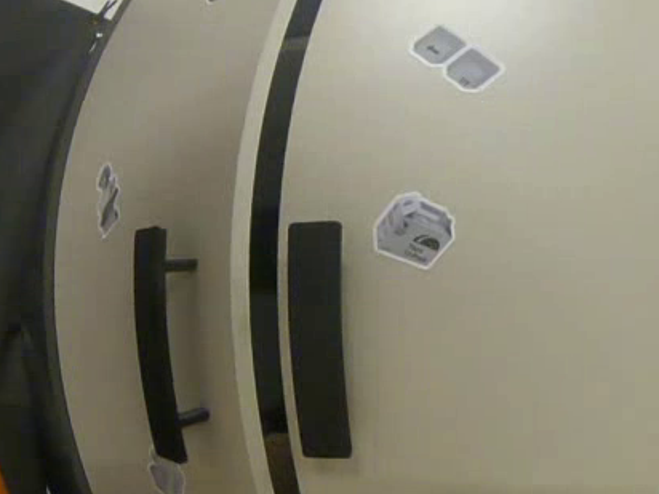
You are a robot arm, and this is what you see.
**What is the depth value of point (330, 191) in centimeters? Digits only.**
27.8

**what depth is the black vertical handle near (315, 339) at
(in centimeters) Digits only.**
26.5

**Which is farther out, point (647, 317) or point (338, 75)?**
point (338, 75)

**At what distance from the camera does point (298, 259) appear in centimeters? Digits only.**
27.1

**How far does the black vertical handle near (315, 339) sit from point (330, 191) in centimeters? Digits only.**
8.7

